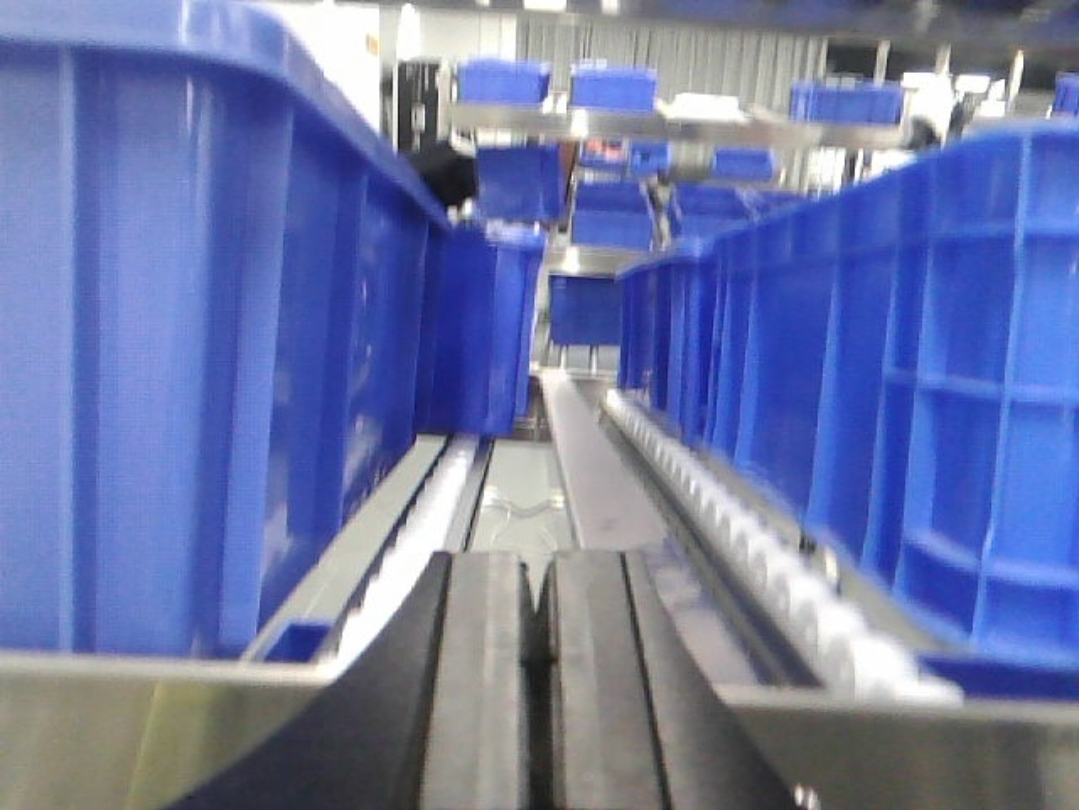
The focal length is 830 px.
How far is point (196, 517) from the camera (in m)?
0.215
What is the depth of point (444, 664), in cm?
8.4
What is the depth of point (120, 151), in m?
0.197
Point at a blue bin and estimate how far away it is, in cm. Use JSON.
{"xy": [481, 282], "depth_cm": 68.2}
